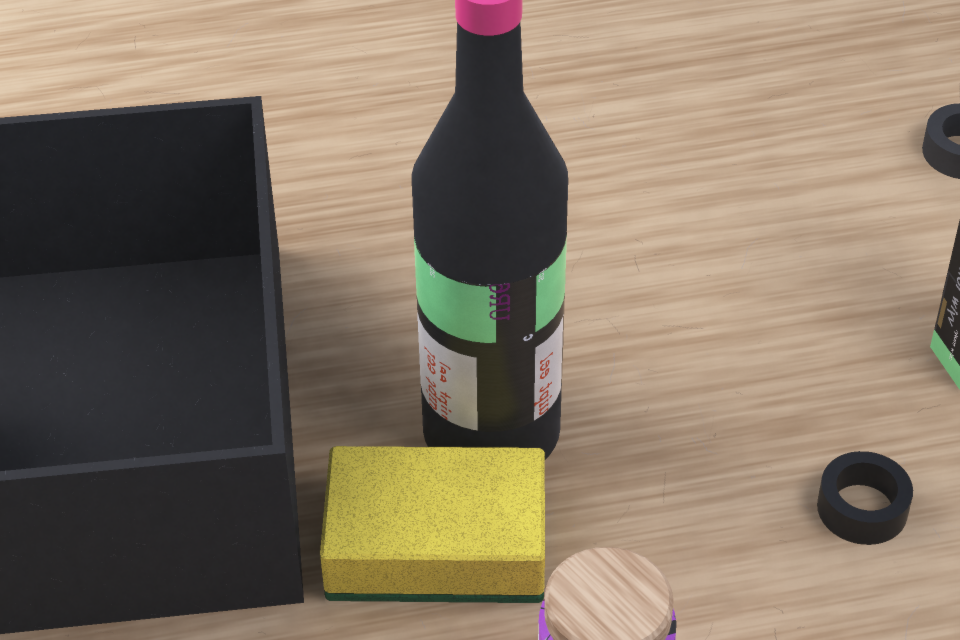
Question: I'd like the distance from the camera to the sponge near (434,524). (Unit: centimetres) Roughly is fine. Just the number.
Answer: 99

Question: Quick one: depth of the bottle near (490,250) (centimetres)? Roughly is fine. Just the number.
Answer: 94

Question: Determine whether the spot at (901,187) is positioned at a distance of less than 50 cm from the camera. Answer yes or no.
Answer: No.

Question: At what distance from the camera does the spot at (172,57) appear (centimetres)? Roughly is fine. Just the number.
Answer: 131

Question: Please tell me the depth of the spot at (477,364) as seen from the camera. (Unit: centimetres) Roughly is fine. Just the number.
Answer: 100

